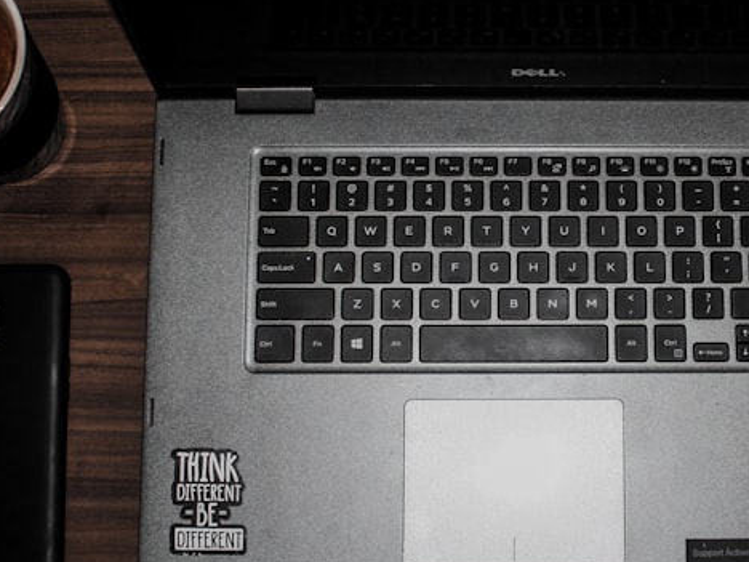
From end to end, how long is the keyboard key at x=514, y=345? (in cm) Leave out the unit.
9.0

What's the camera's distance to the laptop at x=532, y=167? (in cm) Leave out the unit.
80.3

